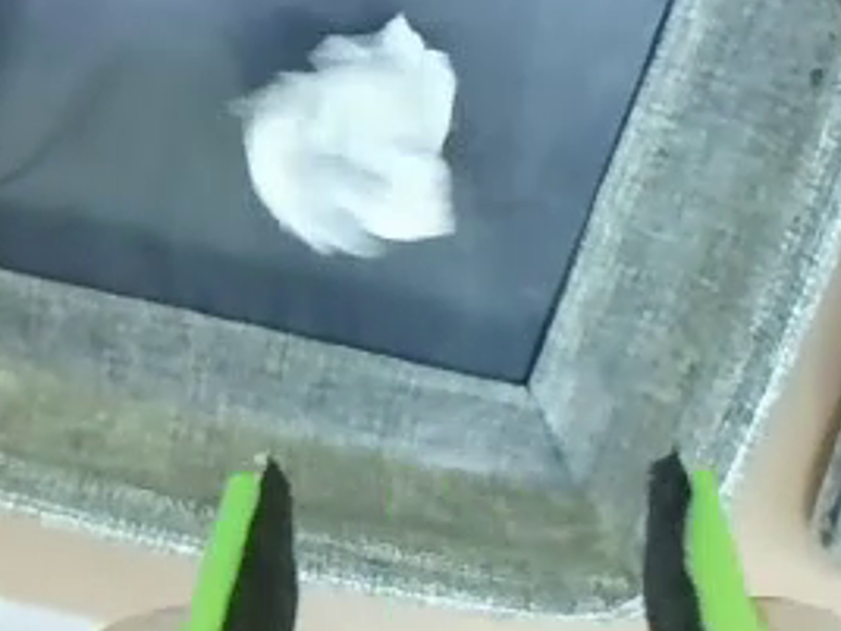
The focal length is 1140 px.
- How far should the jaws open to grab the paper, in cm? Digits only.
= 5.8
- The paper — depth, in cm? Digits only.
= 30.1
